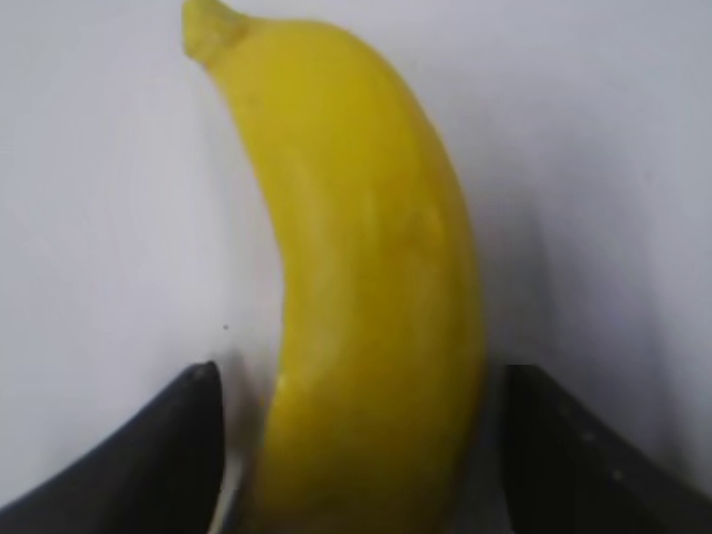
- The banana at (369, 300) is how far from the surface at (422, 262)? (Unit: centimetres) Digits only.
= 0.9
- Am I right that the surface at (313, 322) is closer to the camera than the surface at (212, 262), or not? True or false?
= True.
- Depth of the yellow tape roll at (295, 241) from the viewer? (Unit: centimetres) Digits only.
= Yellow tape roll not found.
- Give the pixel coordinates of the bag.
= No bag visible.
